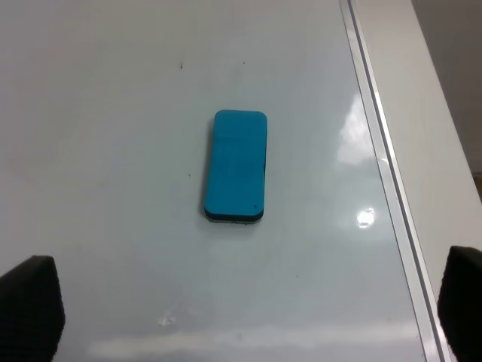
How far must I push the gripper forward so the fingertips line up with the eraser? around 10.7 inches
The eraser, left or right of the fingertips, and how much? left 0.3 inches
